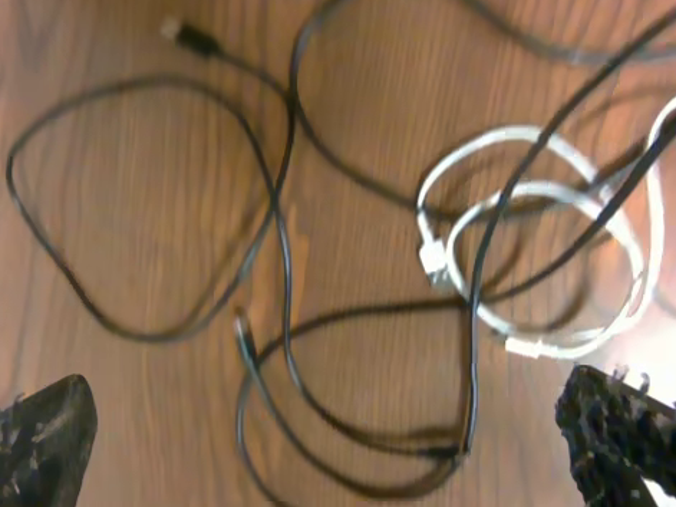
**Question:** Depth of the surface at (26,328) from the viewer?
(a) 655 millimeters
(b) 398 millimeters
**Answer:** b

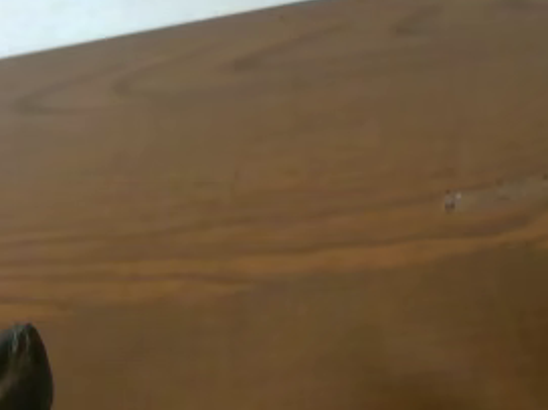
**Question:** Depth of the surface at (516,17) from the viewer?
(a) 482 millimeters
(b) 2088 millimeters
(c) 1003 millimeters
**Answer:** a

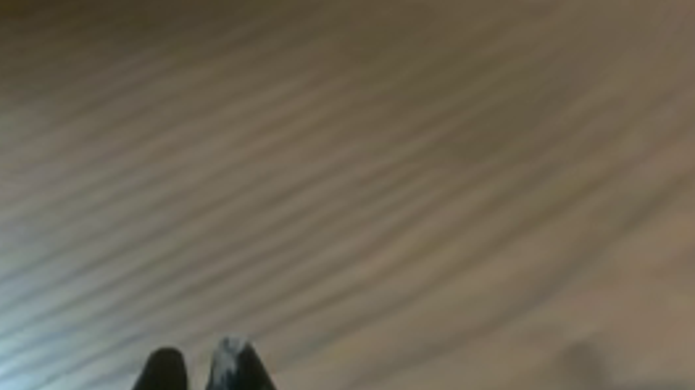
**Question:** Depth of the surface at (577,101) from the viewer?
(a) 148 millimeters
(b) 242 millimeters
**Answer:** b

